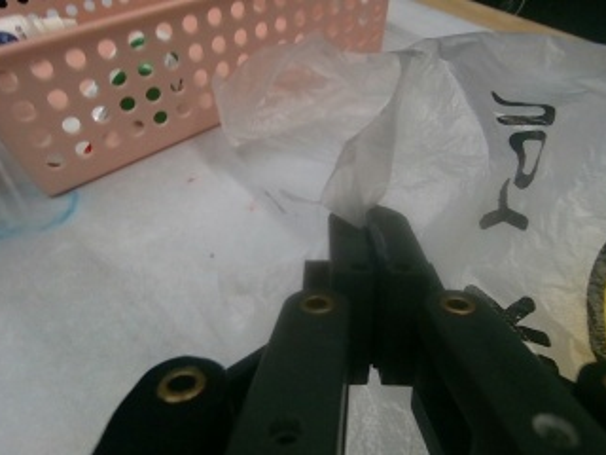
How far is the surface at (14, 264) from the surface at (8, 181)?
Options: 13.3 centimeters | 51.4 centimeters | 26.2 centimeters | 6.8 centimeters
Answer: 6.8 centimeters
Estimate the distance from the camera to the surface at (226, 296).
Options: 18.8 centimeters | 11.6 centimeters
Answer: 18.8 centimeters
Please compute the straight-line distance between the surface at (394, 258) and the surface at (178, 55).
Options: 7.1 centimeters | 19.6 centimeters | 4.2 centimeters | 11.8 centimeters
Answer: 19.6 centimeters
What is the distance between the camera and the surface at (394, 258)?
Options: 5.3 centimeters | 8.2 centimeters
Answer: 8.2 centimeters
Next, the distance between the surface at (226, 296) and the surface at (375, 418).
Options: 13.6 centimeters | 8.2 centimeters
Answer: 8.2 centimeters
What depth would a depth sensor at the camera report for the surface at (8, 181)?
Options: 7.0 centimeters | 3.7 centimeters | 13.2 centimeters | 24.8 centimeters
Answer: 24.8 centimeters
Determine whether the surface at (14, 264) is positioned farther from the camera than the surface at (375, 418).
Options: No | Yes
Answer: Yes
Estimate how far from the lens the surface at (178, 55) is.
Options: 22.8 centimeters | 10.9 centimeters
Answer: 22.8 centimeters
